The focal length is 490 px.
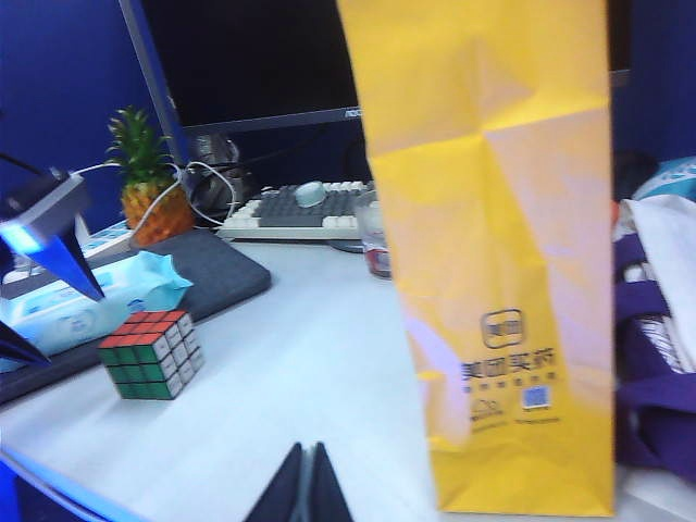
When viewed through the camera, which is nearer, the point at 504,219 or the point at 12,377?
the point at 504,219

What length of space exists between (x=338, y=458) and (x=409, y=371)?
0.10m

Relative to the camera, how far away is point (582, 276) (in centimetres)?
21.7

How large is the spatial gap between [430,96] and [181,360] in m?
0.35

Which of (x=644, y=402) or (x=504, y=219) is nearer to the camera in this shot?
(x=504, y=219)

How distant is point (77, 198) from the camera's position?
346 mm

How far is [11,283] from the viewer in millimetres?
688

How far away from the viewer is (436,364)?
247 mm

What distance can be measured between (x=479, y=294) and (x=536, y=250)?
3.2 cm

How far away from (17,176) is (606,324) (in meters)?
0.85

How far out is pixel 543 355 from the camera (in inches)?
9.31

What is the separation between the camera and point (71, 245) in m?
0.42

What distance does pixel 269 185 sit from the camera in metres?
0.92

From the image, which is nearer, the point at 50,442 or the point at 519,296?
the point at 519,296

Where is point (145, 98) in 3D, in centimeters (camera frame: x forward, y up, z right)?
(87.2, 28.3, -36.7)

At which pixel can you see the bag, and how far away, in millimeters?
[500, 239], 217 millimeters

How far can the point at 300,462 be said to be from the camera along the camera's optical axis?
3.59 inches

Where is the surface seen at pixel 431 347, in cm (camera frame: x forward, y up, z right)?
(24.4, -4.3, 3.8)
